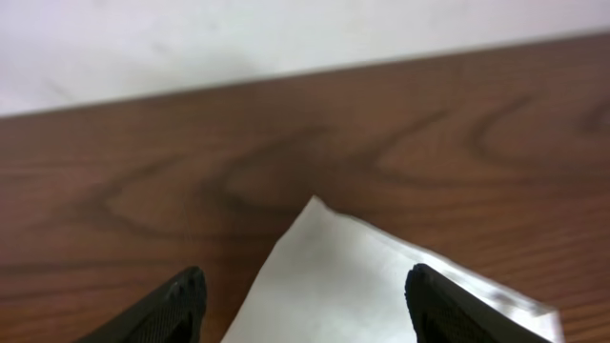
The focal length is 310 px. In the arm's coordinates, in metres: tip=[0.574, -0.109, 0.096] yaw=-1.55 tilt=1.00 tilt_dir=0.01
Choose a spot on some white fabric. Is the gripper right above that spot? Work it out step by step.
White fabric: pixel (327, 293)
Spot straight below the gripper: (301, 317)
Error right in the image ~ 0.015 m
Error up in the image ~ 0.013 m
Image right, in the arm's axes = (cos(yaw), sin(yaw)) = (cos(-1.55), sin(-1.55)) = (0.021, -1.000)
Image up, in the arm's axes = (-sin(yaw), cos(yaw)) = (1.000, 0.021)
Move = error right * image right + error up * image up = 0.015 * (0.021, -1.000) + 0.013 * (1.000, 0.021) = (0.013, -0.015) m
New position = tip + move = (0.574, -0.109) + (0.013, -0.015) = (0.587, -0.124) m
Length of the move = sqrt(0.013**2 + (-0.015)**2) = 0.01985 m
Lined up (within 0.02 m)? 0.01985 < 0.02, so yes
